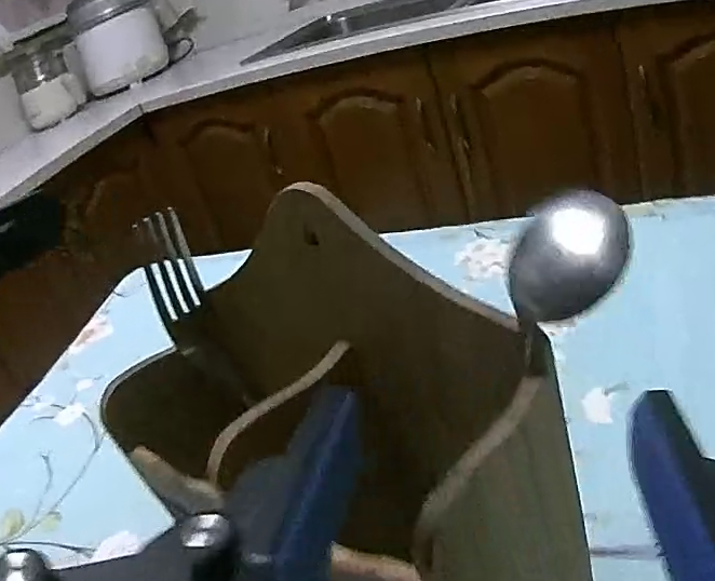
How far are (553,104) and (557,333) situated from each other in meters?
0.856

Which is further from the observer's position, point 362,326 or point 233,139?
point 233,139

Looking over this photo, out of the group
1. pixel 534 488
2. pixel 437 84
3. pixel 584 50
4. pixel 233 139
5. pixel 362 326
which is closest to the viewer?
pixel 534 488

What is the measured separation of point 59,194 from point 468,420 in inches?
50.50

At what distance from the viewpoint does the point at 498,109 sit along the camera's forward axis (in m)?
1.171

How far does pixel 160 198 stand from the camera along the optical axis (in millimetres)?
1533

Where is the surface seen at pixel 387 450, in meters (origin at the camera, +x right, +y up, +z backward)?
(0.009, -0.055, -0.224)

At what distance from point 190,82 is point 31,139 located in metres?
0.522

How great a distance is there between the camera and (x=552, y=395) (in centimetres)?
17.0

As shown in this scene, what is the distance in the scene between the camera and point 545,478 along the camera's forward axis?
6.78 inches

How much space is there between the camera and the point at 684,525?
0.081 metres

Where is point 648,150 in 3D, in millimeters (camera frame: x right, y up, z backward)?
(523, 252, -1106)

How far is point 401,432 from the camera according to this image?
0.720ft

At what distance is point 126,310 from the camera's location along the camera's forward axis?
611mm

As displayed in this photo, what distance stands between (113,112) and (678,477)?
5.236 ft

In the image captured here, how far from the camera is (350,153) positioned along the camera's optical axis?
1.341m

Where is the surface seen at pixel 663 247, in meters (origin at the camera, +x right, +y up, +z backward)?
(0.203, 0.027, -0.411)

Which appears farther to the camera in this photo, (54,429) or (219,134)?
(219,134)

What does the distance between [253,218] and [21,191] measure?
21.72 inches

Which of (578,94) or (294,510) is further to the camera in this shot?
(578,94)

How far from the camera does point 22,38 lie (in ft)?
6.102

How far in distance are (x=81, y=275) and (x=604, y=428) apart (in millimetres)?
1227

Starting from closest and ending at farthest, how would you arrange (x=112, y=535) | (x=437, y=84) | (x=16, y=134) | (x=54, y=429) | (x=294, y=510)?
(x=294, y=510) → (x=112, y=535) → (x=54, y=429) → (x=437, y=84) → (x=16, y=134)
